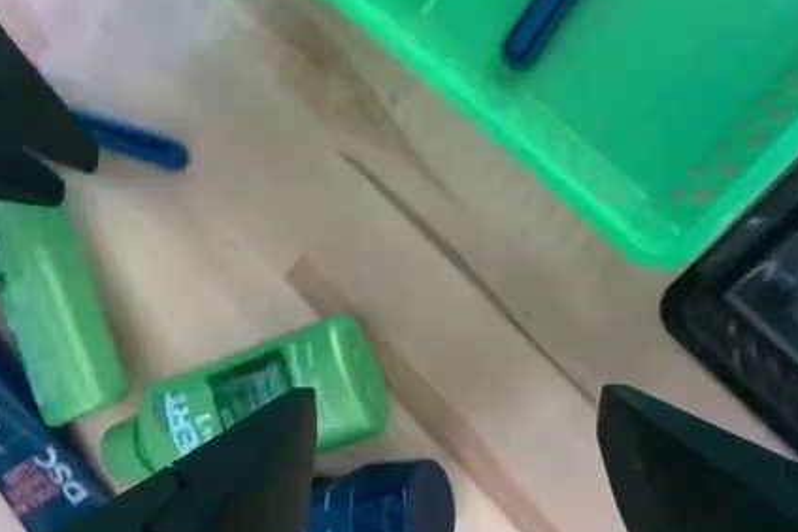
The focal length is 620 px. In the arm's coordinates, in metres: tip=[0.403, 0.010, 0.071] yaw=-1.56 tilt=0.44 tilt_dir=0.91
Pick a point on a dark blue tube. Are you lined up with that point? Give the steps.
Dark blue tube: pixel (372, 510)
Spot straight below the gripper: (538, 356)
Gap right in the picture ≈ -0.038 m
Gap up in the picture ≈ -0.040 m
Picture right, in the arm's axes = (cos(yaw), sin(yaw)) = (cos(-1.56), sin(-1.56)) = (0.011, -1.000)
Picture up, in the arm's axes = (-sin(yaw), cos(yaw)) = (1.000, 0.011)
Move = gap right × picture right + gap up × picture up = -0.038 × (0.011, -1.000) + (-0.040) × (1.000, 0.011) = (-0.040, 0.038) m
New position = tip + move = (0.403, 0.010) + (-0.040, 0.038) = (0.363, 0.048) m
Distance to move = √((-0.040)² + 0.038²) = 0.055 m
Lined up (within 0.02 m)? 0.055 ≥ 0.02, so no
